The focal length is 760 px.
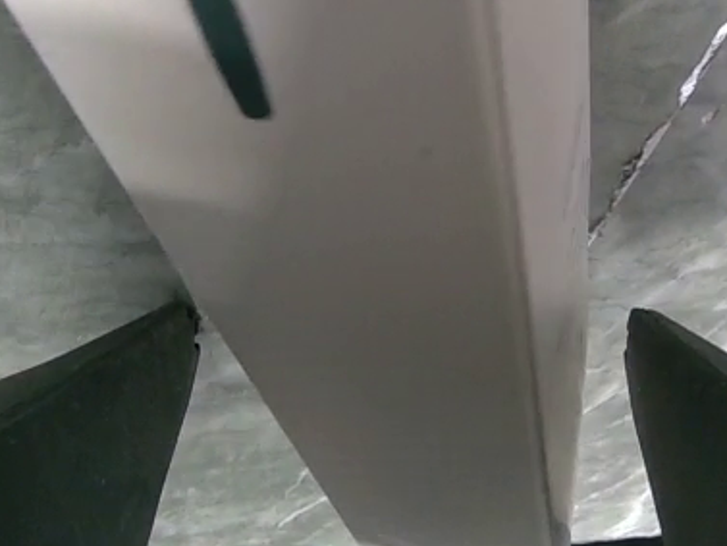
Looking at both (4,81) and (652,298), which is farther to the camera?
(652,298)

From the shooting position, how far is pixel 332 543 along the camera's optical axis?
25.2 cm

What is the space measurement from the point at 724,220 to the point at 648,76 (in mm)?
50

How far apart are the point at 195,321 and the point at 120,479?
1.62 inches

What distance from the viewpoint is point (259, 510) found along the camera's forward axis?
0.737 feet

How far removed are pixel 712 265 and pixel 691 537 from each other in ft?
0.277

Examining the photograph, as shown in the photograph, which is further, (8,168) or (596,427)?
(596,427)

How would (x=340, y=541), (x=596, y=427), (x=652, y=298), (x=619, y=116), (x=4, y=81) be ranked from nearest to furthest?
1. (x=4, y=81)
2. (x=619, y=116)
3. (x=652, y=298)
4. (x=596, y=427)
5. (x=340, y=541)

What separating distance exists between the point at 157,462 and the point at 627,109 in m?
0.105

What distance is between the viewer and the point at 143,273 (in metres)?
0.145

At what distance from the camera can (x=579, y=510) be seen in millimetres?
270

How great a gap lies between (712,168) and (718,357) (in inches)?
2.16

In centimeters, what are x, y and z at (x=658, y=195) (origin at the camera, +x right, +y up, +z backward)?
(6.1, 1.6, -15.1)

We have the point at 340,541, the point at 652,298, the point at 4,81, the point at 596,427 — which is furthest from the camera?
the point at 340,541

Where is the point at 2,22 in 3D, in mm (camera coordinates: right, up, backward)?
(-48, 34, -105)

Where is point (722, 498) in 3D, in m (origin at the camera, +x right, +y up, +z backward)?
(0.046, -0.029, -0.095)

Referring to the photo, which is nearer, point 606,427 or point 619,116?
point 619,116

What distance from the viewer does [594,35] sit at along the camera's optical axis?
0.119 m

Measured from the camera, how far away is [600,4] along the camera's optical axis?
0.115 metres

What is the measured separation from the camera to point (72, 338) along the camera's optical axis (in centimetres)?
15.5

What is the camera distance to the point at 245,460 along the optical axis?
20.2 cm

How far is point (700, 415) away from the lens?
102 mm
